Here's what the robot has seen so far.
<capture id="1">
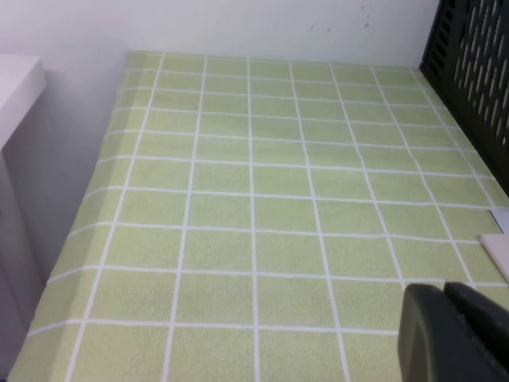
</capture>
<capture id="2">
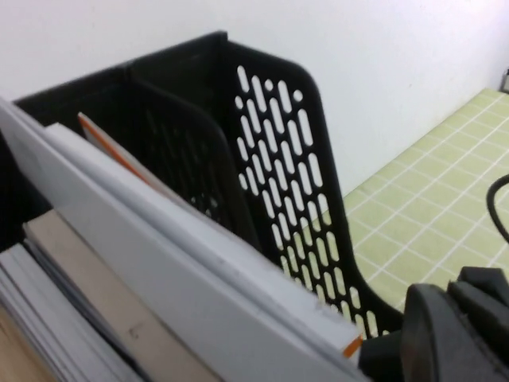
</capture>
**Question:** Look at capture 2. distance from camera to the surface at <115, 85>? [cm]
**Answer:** Approx. 34 centimeters

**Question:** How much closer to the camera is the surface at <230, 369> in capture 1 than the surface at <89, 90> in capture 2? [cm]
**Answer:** 5 centimeters

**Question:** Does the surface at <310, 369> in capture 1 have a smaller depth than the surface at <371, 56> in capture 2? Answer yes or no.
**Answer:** Yes

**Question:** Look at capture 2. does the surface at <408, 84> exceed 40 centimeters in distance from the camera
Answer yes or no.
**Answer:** Yes

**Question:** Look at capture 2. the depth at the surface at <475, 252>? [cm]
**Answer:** Approx. 61 centimeters

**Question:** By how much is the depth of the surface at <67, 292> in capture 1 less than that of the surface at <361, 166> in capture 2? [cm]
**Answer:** 40 centimeters

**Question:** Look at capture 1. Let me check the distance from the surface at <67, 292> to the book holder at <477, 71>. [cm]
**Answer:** Approx. 42 centimeters

